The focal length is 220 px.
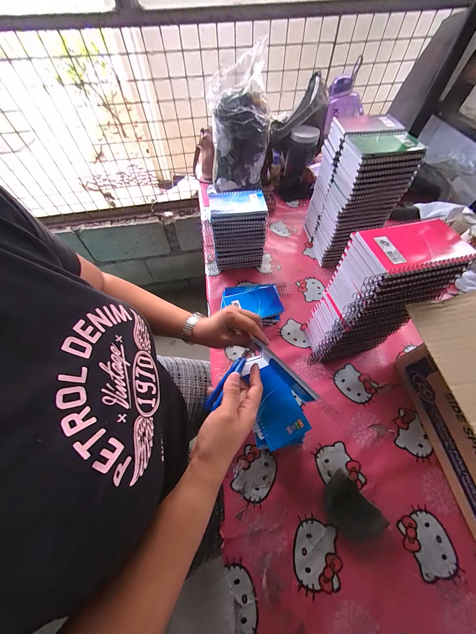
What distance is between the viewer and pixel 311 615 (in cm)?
31.6

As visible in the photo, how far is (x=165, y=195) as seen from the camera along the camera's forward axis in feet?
3.453

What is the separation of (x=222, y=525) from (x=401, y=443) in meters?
0.353

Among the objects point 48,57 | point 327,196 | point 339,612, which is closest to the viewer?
point 339,612

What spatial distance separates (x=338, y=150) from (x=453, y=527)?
0.742 m

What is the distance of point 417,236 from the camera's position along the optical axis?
0.304 meters

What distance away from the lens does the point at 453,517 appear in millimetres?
367

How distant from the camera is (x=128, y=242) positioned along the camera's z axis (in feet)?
3.776

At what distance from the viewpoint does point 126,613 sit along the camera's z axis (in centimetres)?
20.1

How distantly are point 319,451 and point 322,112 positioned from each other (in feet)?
3.226

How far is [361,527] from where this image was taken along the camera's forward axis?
352 millimetres

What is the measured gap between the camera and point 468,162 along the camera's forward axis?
3.379 ft

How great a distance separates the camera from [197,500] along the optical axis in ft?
0.781

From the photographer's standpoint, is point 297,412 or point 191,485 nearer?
point 191,485

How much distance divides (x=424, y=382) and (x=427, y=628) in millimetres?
341

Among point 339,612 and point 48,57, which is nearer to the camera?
point 339,612

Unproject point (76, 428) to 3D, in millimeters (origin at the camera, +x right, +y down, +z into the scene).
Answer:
(-137, 94, 190)

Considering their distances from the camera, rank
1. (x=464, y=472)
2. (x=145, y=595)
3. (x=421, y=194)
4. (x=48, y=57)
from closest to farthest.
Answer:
(x=145, y=595) < (x=464, y=472) < (x=48, y=57) < (x=421, y=194)

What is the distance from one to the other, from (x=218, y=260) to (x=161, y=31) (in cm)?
69.3

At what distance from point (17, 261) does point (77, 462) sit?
0.578 feet

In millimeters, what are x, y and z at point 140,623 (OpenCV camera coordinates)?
(-87, 271, 198)

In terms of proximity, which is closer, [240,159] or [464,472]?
[464,472]

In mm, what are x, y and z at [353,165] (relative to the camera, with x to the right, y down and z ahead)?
(229, -301, 446)
